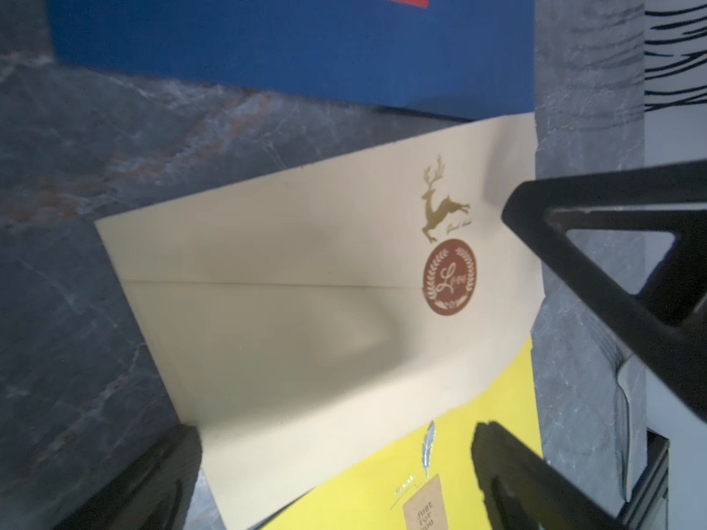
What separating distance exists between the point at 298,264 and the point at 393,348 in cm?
6.0

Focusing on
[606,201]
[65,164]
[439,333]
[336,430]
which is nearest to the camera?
[65,164]

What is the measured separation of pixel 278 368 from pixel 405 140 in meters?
0.099

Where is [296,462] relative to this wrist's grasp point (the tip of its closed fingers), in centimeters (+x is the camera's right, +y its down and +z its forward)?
(-1.6, 2.1, 1.9)

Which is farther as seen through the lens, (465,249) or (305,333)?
(465,249)

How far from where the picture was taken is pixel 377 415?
0.134 metres

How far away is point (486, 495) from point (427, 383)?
0.058 metres

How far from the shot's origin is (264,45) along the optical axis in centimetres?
9.3

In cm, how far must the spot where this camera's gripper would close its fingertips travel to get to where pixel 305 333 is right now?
3.4

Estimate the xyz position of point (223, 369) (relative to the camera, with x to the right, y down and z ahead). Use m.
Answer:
(-0.043, 0.032, 0.096)

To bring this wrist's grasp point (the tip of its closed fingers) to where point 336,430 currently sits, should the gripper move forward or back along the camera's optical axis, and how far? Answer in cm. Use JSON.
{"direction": "forward", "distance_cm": 2.8}

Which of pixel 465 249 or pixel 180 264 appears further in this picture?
pixel 465 249

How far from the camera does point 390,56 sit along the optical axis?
11.7 cm

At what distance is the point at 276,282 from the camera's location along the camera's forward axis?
4.05 inches

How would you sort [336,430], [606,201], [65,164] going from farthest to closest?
[336,430] > [606,201] > [65,164]

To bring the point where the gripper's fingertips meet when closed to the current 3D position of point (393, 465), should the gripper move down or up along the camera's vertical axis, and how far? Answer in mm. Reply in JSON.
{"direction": "down", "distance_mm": 38}

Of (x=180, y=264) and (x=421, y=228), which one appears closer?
(x=180, y=264)

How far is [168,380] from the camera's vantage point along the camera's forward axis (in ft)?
0.285

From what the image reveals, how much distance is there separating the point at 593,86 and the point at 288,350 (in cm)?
26.9

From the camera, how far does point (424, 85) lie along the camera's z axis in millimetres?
127

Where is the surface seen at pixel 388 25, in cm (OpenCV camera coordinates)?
(1.3, -8.6, 11.6)

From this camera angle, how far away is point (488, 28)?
0.483 feet

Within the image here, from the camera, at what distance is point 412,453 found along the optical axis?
0.149m

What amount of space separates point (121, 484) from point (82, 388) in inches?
1.11

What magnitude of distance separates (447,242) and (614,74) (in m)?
0.220

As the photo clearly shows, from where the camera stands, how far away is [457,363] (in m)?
0.162

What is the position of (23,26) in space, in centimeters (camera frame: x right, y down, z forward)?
(-7.7, -5.2, 6.4)
